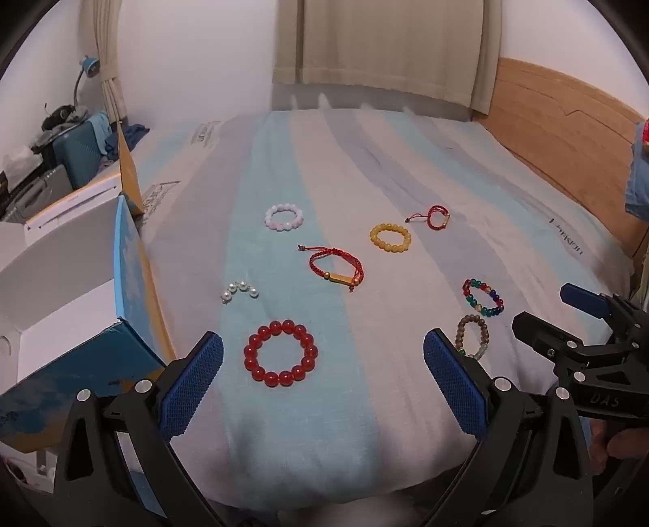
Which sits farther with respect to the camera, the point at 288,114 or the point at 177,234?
the point at 288,114

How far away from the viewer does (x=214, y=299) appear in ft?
0.91

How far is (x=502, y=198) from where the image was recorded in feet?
1.80

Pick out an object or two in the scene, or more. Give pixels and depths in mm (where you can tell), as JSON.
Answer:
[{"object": "red bead bracelet", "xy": [281, 354]}, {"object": "wooden headboard", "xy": [568, 134]}, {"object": "striped bedspread", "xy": [365, 405], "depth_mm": 202}]

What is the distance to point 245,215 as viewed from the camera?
0.41 meters

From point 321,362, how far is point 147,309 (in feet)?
0.59

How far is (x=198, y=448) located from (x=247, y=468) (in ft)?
0.16

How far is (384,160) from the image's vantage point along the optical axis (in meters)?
0.67

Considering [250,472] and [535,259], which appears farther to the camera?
[535,259]

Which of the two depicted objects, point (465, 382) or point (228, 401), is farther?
point (228, 401)

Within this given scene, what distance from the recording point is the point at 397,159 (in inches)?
27.06

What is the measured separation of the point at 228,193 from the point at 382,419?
479mm

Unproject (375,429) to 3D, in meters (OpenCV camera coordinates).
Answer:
(0.047, 0.146, 0.185)

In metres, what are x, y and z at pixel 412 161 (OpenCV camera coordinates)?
(0.275, -0.320, 0.680)

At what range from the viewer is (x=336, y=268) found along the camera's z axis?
322mm

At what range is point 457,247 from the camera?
1.219 feet

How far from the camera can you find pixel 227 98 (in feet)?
3.18

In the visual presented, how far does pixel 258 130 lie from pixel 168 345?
2.949 ft
